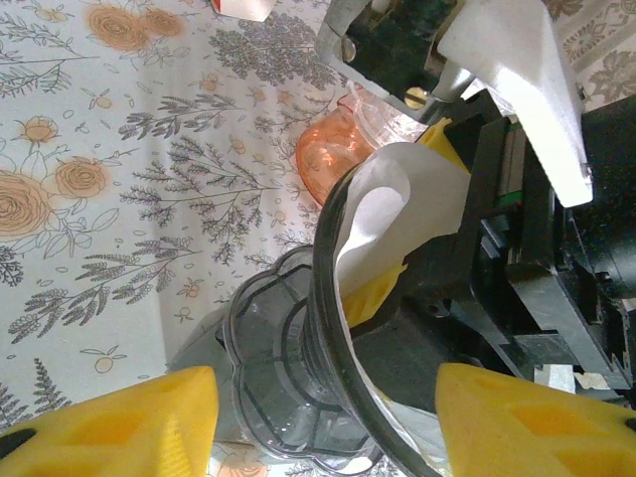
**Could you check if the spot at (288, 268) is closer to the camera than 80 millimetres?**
No

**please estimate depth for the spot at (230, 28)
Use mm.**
379 millimetres

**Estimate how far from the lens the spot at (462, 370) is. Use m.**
0.083 metres

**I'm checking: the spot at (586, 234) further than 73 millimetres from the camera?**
Yes

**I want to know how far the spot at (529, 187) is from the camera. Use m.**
0.099 metres

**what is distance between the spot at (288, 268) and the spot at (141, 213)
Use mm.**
132 millimetres

